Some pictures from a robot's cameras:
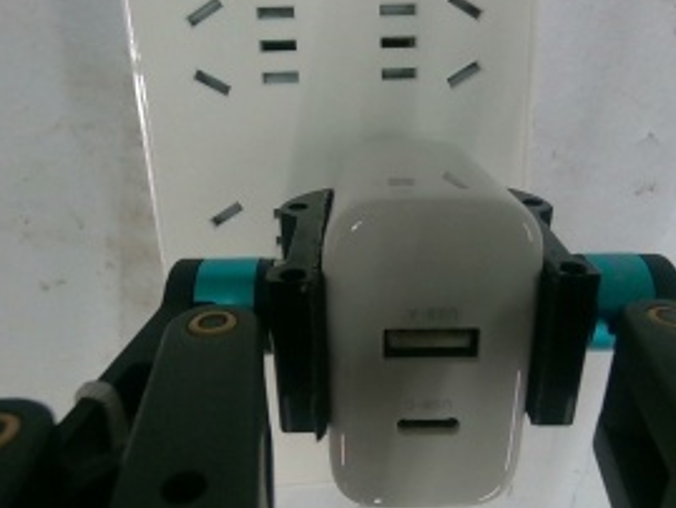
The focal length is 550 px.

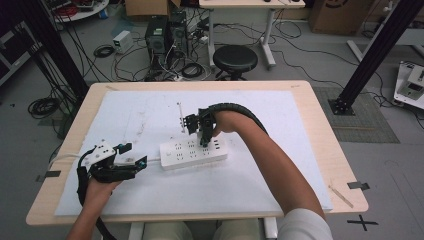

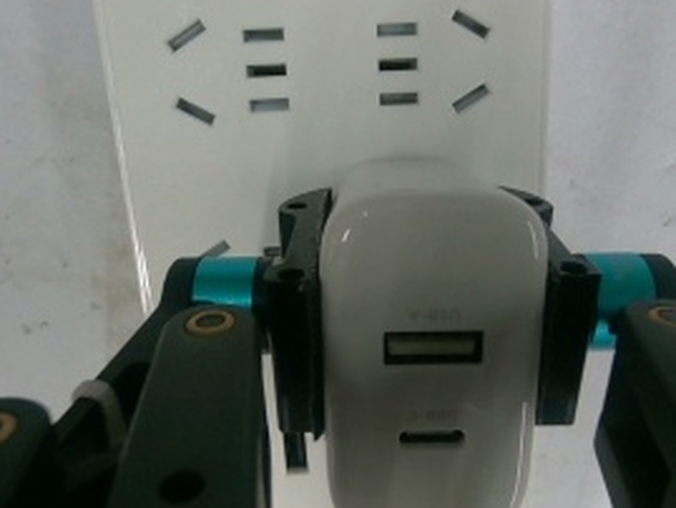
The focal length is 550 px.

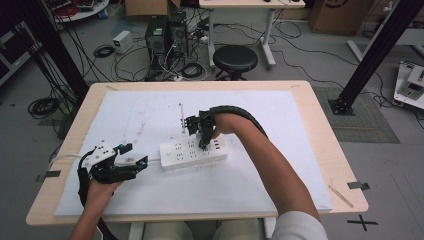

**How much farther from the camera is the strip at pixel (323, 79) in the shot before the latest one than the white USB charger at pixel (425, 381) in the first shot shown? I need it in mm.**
33

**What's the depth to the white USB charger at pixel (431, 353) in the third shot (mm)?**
71

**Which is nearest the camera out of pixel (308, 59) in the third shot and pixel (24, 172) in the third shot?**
pixel (308, 59) in the third shot

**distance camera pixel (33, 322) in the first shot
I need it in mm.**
162

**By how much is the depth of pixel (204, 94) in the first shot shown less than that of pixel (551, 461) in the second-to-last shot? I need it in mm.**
44

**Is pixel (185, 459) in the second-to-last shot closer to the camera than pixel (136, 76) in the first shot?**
Yes

